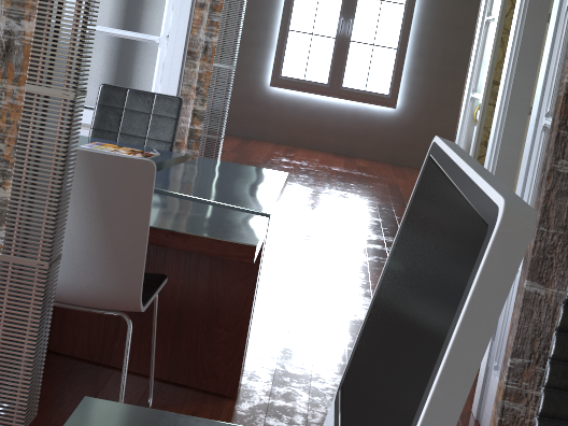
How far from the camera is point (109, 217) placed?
2.59 metres

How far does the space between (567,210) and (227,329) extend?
167 centimetres

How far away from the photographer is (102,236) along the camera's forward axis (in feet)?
8.58

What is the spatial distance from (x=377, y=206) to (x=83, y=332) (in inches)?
198

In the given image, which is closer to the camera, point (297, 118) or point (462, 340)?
point (462, 340)

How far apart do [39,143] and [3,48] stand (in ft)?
0.75

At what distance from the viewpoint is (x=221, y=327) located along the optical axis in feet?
11.3

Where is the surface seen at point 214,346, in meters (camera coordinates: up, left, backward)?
(-0.48, 0.25, -3.46)

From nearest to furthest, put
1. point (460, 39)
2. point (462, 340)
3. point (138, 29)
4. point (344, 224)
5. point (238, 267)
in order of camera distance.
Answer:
point (462, 340) < point (238, 267) < point (138, 29) < point (344, 224) < point (460, 39)

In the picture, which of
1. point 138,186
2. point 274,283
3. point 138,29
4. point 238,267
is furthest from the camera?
point 138,29

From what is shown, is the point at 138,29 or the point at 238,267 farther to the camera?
the point at 138,29

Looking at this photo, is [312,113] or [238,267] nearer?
[238,267]

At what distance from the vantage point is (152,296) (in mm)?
2913

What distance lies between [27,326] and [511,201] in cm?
179

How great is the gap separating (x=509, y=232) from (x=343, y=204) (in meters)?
7.48

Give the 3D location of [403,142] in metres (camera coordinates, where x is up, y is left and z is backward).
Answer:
(0.88, -1.49, -11.78)

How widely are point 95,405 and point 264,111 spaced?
415 inches

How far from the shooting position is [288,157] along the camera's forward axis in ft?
34.8

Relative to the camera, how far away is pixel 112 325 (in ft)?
11.6

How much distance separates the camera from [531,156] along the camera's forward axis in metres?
3.48

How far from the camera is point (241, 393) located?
3.54 m

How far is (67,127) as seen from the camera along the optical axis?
214cm

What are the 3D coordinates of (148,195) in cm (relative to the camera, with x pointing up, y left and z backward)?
(5, 36, -257)
